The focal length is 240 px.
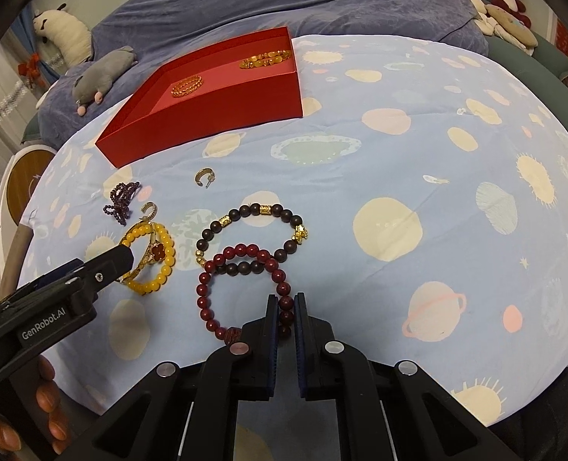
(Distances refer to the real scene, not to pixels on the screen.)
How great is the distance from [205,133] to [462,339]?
0.895 ft

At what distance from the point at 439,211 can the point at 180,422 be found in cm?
18.0

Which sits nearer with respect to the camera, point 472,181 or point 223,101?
point 472,181

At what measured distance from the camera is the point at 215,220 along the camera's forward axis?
0.557 ft

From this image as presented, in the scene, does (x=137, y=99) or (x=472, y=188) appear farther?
(x=137, y=99)

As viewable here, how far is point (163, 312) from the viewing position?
14.2cm

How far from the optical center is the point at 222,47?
311 mm

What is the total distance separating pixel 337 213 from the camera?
0.15 meters

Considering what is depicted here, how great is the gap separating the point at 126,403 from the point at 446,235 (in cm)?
18.0

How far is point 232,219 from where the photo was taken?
0.17 meters

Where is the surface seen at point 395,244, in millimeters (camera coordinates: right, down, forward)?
(68, 8, 134)

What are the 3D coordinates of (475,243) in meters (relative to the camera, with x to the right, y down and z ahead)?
(0.128, 0.006, 0.121)

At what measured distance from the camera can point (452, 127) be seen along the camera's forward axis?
174 millimetres

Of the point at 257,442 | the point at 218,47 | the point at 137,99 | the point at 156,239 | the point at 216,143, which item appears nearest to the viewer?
the point at 257,442

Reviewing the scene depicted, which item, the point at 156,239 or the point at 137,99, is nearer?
the point at 156,239

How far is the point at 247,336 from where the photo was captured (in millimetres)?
84

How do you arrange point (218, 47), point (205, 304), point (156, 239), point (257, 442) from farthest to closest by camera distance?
point (218, 47) > point (156, 239) > point (205, 304) > point (257, 442)

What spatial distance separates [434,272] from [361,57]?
1.068ft

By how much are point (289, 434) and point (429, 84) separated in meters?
0.37

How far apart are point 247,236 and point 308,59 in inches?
11.80

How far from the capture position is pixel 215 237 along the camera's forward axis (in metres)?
0.16

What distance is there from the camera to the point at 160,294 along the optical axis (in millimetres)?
149

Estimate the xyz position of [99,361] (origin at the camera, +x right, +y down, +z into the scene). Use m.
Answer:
(-0.156, 0.107, 0.130)
